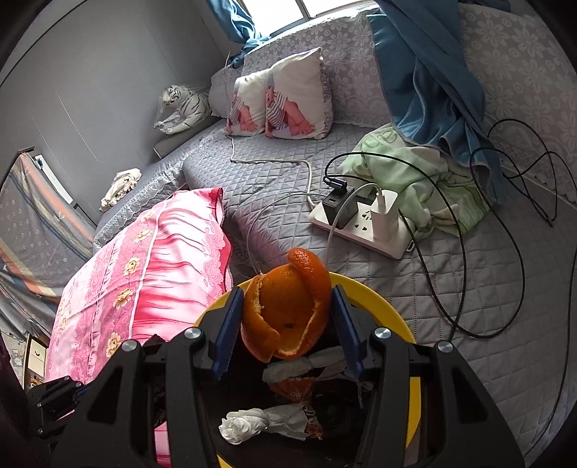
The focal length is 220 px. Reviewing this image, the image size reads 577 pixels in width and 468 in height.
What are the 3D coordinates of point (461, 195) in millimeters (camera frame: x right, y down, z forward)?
(323, -73, 317)

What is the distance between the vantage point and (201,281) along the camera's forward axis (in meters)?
0.367

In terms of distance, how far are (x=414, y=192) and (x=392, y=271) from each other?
0.142 meters

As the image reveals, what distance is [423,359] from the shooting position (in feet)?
0.202

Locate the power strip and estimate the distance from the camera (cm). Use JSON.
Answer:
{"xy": [361, 223], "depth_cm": 37.2}

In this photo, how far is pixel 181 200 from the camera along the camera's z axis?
513 millimetres

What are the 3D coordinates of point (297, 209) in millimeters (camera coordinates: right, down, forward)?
(20, -56, 499)

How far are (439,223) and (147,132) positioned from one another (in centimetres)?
253.6

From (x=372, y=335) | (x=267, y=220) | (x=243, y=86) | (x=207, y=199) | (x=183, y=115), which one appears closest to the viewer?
(x=372, y=335)

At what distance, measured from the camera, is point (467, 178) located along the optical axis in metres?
0.318

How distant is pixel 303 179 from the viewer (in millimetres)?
586

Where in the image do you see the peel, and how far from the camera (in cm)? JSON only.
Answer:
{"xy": [289, 306], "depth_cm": 11.1}

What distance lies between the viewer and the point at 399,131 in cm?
42.8

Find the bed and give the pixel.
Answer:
(487, 324)

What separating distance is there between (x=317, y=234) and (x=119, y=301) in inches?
15.58

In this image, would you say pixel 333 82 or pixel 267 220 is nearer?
pixel 267 220

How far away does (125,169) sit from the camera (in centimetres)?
183.8

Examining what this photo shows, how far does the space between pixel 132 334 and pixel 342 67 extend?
0.988 metres

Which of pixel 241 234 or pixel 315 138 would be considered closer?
pixel 241 234

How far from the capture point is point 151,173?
1.561 metres
